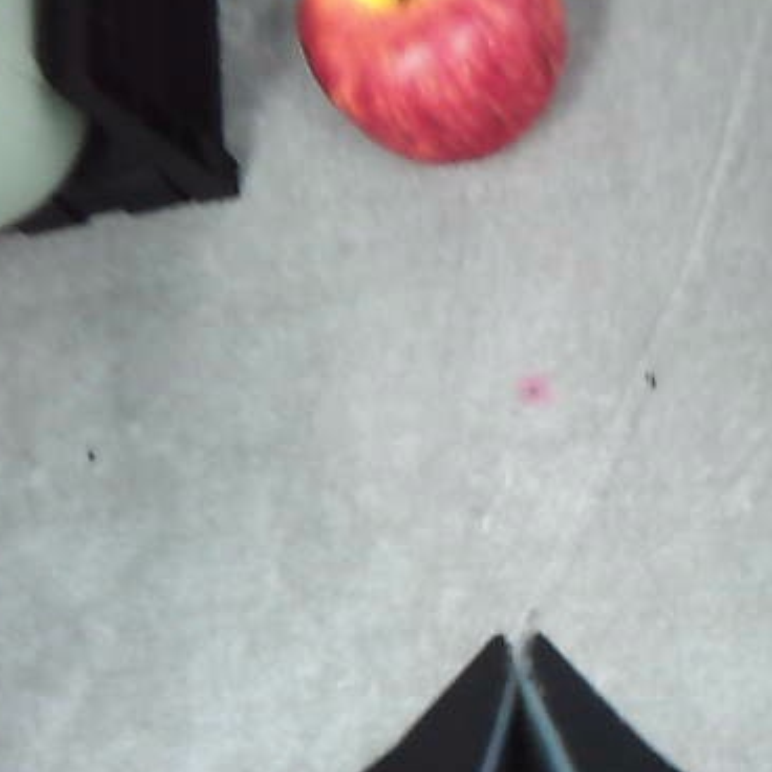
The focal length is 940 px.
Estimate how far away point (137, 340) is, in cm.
33.8
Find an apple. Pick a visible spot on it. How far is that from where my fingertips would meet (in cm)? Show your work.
Where the fingertips would meet: pixel (521, 658), depth: about 13.4 cm
Apple: pixel (443, 63), depth: about 25.8 cm
Forward = object depth - fingertip depth = 25.8 - 13.4 = 12.4 cm
Right of the fingertips: about -2.1 cm
Down from the fingertips: about -13.8 cm
Distance = sqrt(forward^2 + right^2 + down^2) = sqrt(12.4^2 + (-2.1)^2 + (-13.8)^2) = 18.7 cm
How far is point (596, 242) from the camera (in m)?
0.30
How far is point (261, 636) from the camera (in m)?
0.32
